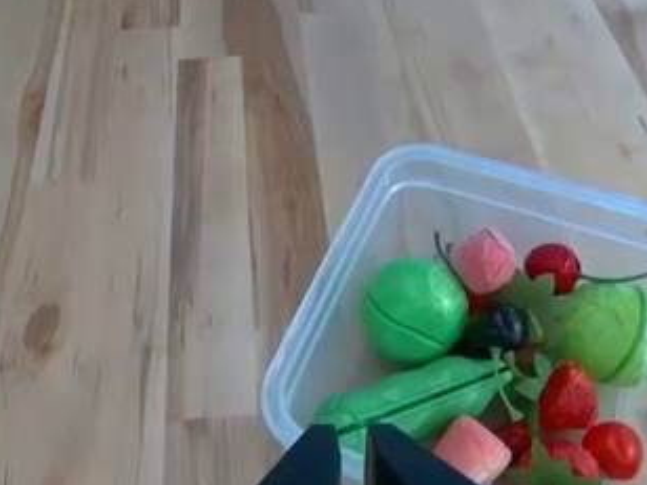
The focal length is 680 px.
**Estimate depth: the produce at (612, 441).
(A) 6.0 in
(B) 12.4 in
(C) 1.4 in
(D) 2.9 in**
B

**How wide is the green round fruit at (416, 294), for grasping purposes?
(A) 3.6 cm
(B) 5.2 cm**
B

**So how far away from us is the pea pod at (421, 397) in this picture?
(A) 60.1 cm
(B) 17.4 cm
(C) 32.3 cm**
C

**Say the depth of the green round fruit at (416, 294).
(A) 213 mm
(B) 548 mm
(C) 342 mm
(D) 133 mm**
C

